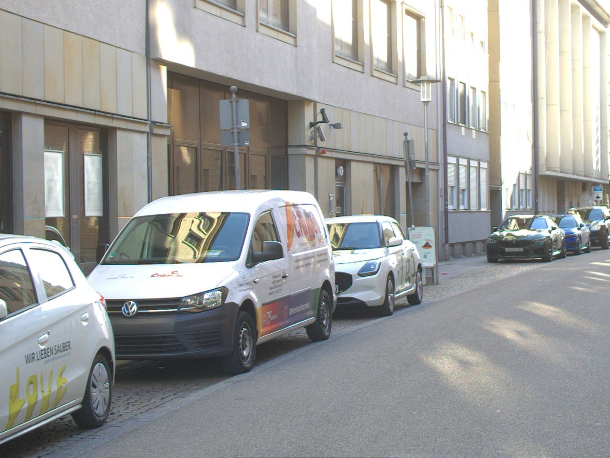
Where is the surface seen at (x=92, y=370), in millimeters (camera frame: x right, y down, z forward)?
(-1508, 995, 9281)

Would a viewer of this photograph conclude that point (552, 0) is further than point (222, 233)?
Yes

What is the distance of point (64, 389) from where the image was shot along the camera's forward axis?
877 centimetres

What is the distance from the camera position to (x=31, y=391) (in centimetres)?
823

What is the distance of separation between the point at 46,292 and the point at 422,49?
93.3ft

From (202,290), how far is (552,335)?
16.7ft

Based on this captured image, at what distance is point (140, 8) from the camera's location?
19.2 m

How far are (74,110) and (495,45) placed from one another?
1189 inches

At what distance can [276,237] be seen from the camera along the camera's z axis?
14064 millimetres

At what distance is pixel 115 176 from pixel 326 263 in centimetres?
472

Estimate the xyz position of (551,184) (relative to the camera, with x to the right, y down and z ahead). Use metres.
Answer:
(10.63, -1.91, 56.29)

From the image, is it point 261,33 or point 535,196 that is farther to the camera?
point 535,196

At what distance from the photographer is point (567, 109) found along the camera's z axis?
191 ft

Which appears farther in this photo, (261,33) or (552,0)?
(552,0)

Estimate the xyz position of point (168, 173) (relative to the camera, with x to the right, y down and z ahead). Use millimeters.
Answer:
(-2123, -851, 20386)

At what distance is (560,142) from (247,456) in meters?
51.3

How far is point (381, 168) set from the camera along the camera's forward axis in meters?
32.0

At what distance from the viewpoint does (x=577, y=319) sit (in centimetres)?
1736

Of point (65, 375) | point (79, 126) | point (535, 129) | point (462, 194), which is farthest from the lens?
point (535, 129)

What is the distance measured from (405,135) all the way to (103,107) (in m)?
17.0

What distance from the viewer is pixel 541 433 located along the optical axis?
8.92 m

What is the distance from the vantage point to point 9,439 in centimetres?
795

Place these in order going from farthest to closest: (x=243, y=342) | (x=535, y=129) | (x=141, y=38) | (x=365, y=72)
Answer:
(x=535, y=129), (x=365, y=72), (x=141, y=38), (x=243, y=342)
